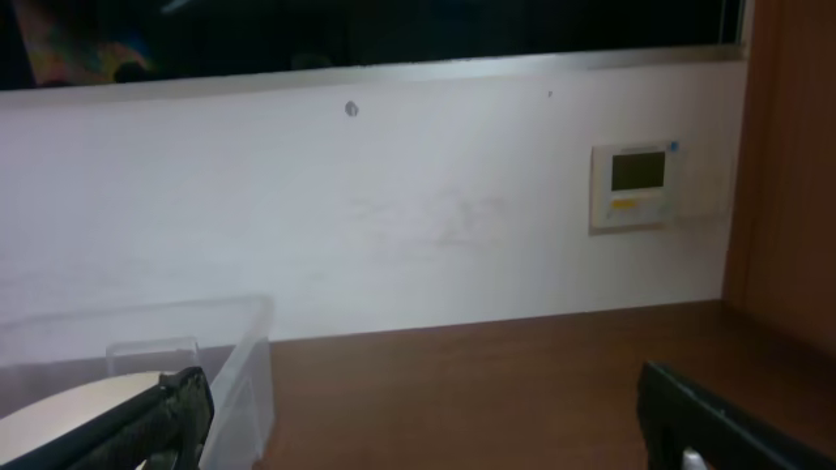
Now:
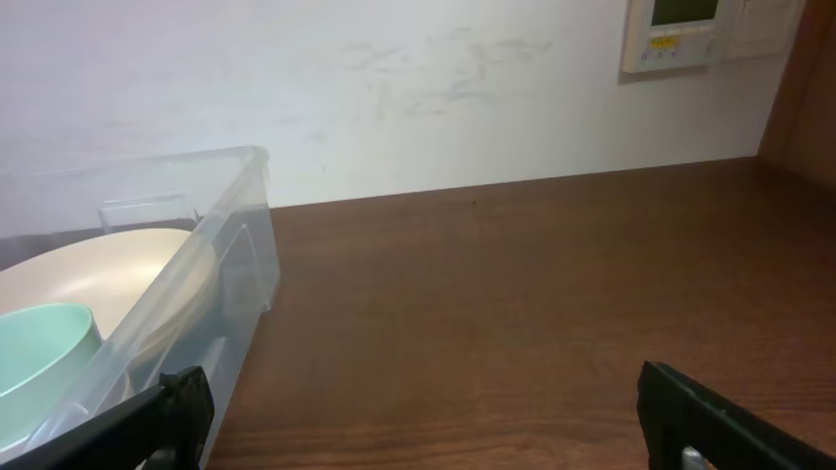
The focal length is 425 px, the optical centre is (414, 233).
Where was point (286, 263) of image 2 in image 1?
[279, 403]
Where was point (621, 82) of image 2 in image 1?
[591, 234]
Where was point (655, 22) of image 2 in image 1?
[614, 188]
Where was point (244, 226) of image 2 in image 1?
[249, 378]
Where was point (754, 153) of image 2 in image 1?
[718, 296]
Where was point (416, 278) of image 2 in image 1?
[405, 424]
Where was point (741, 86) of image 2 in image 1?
[695, 240]
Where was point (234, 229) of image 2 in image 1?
[239, 382]
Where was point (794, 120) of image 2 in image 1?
[745, 271]
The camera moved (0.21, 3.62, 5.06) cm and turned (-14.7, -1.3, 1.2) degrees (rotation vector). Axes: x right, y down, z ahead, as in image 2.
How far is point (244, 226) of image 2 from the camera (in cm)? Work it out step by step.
Same point in image 1: (249, 378)
Lens distortion: small
Without the rotation = (249, 378) rotated by (14.7, 1.3, -1.2) degrees = (270, 266)
Shift in y = 266 - 226 = 40 px
Pixels from centre = 266 - 233 = 33 px
Depth = (focal length * move down - pixels from centre * move ahead) / shift = (425 * 3.62 - 33 * 5.06) / 40 = (1538.5 - 166.98) / 40 = 1371.52 / 40 = 34.3 cm
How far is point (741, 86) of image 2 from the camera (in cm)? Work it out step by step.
Same point in image 1: (695, 240)
Lens distortion: small
Without the rotation = (695, 240) rotated by (14.7, 1.3, -1.2) degrees = (717, 122)
Shift in y = 122 - 86 = 36 px
Pixels from centre = 122 - 233 = -111 px
Depth = (focal length * move down - pixels from centre * move ahead) / shift = (425 * 3.62 - (-111) * 5.06) / 36 = (1538.5 - (-561.66)) / 36 = 2100.16 / 36 = 58.3 cm
